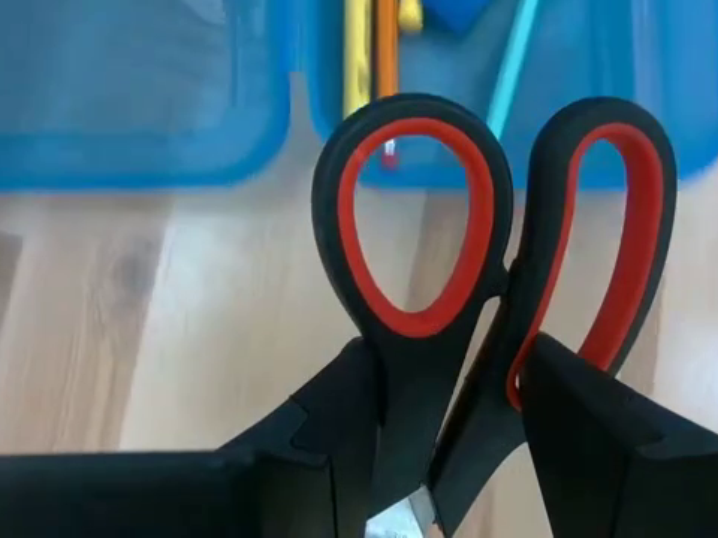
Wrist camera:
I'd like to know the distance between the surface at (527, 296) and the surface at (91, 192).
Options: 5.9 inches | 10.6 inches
5.9 inches
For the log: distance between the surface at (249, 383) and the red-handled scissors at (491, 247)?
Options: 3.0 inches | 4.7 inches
4.7 inches
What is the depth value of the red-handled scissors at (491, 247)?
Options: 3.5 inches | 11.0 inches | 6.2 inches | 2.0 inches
3.5 inches
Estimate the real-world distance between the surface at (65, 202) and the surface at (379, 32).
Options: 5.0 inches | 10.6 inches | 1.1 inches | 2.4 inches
5.0 inches
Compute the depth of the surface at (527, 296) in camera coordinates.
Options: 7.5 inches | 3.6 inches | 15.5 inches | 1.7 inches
3.6 inches
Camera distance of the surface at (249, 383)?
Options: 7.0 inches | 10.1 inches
7.0 inches
